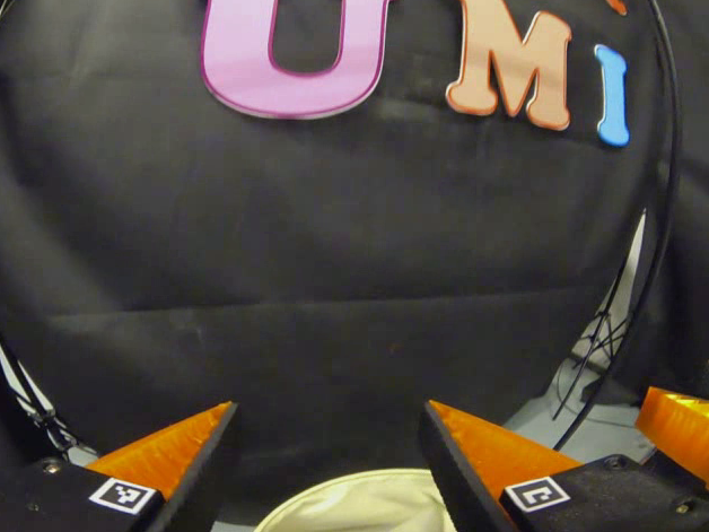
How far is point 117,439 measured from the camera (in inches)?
19.92

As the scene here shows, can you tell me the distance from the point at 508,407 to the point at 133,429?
94.0 centimetres

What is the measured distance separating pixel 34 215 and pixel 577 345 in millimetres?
1717

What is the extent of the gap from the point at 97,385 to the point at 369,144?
24.23 inches

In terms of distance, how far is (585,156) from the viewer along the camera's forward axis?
611 millimetres

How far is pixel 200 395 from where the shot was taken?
528mm

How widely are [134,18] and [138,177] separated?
262mm

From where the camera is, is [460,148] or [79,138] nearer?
[79,138]

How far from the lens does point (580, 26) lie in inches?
19.00

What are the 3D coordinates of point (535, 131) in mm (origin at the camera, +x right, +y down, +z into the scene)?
(336, -270, 557)

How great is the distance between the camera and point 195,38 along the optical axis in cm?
35.5

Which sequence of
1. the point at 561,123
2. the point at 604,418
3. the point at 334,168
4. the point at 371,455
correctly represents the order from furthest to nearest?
the point at 604,418 > the point at 371,455 > the point at 561,123 > the point at 334,168

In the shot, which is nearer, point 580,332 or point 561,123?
point 561,123

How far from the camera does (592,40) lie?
498 millimetres

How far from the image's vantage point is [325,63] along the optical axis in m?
0.431

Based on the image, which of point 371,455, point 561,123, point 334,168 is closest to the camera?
point 334,168

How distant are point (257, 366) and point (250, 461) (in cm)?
30.0

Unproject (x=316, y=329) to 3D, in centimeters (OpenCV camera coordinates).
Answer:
(-5.9, 11.5, 56.5)

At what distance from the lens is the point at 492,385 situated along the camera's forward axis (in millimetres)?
811

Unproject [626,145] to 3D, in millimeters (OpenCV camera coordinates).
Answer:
(658, -308, 636)

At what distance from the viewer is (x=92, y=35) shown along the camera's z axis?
280 millimetres

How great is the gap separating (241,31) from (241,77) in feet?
0.269

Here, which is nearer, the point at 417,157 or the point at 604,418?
the point at 417,157
